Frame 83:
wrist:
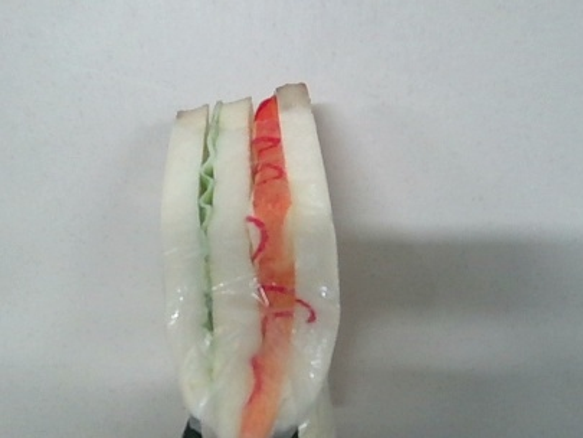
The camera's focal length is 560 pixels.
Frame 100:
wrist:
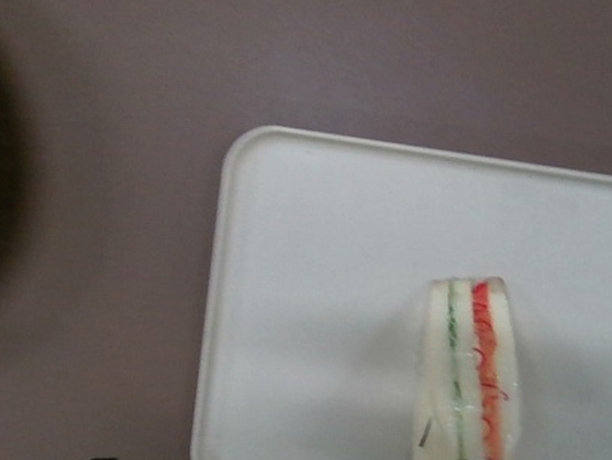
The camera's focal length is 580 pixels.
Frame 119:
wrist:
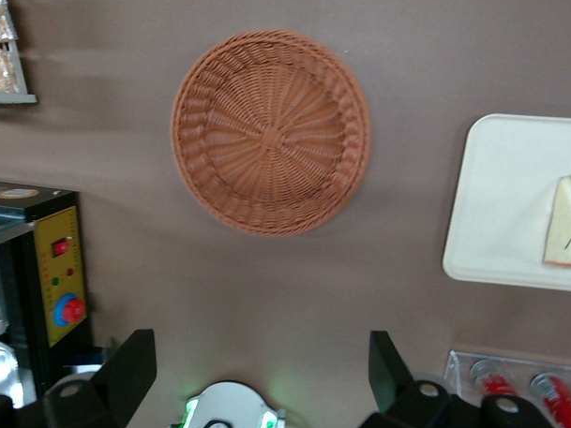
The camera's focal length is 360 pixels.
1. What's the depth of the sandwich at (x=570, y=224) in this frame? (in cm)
55.0 cm
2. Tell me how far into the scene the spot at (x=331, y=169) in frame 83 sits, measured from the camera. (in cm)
22.0 cm
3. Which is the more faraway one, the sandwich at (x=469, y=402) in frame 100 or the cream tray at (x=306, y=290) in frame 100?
the cream tray
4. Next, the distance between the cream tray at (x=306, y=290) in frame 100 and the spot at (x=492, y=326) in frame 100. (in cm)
12.6 cm
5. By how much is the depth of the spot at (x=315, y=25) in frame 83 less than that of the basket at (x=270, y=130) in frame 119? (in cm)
35.2 cm
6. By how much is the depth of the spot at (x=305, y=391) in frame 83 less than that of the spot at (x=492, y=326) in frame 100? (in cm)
22.5 cm
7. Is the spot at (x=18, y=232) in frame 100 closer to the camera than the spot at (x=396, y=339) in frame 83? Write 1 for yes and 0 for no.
0
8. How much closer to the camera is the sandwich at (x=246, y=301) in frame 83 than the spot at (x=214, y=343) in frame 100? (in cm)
27.0 cm
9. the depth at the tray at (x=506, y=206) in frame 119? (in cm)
55.7 cm
